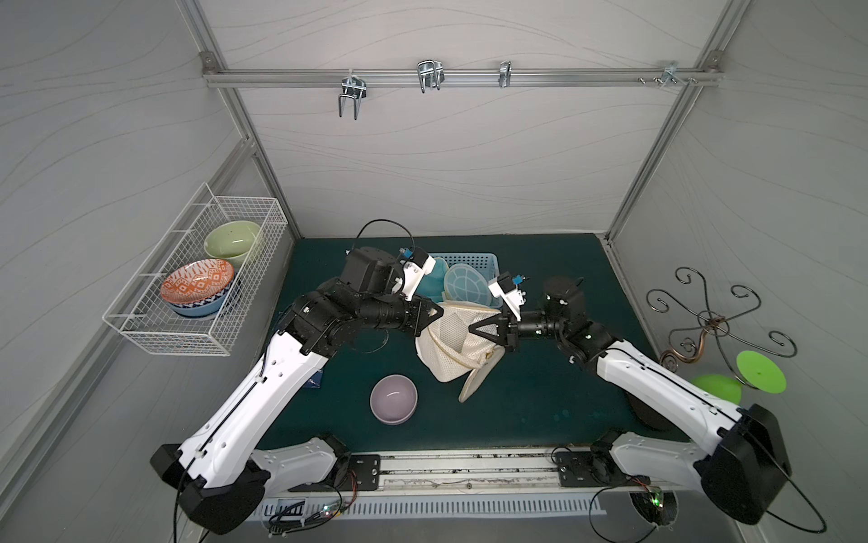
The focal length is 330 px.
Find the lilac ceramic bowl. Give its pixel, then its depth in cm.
(393, 397), 84.8 cm
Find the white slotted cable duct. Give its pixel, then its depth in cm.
(408, 506), 71.5 cm
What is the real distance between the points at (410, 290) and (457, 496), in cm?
50.6
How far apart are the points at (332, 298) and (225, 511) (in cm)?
27.3
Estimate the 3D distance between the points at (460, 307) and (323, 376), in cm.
48.0
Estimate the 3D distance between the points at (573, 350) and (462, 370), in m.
0.223
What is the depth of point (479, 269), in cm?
111.1
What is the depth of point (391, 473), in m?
0.764
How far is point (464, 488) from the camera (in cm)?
73.8
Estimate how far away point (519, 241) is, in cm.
125.0
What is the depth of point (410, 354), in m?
0.747
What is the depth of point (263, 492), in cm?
43.3
